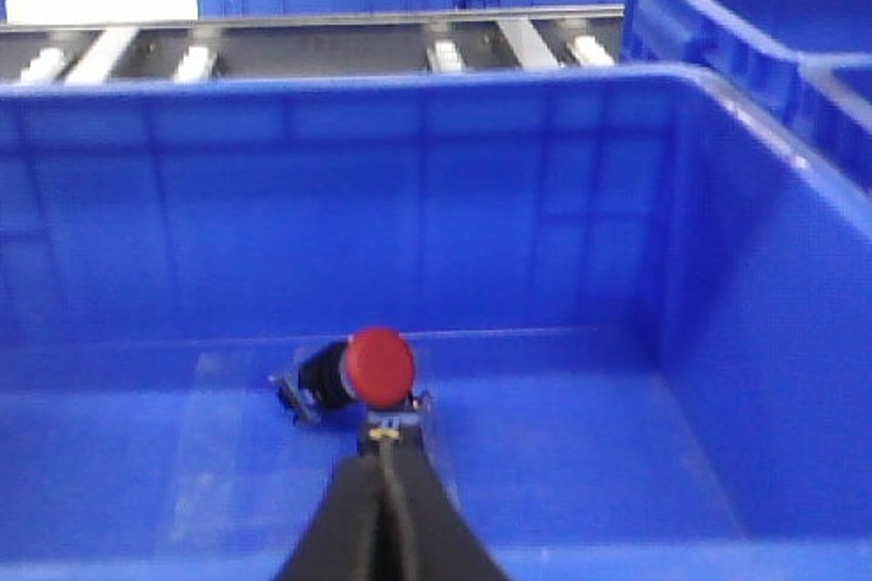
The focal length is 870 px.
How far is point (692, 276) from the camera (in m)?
0.433
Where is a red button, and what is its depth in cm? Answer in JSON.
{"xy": [376, 361], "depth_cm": 39.8}
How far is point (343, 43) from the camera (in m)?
1.095
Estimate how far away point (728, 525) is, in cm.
38.6
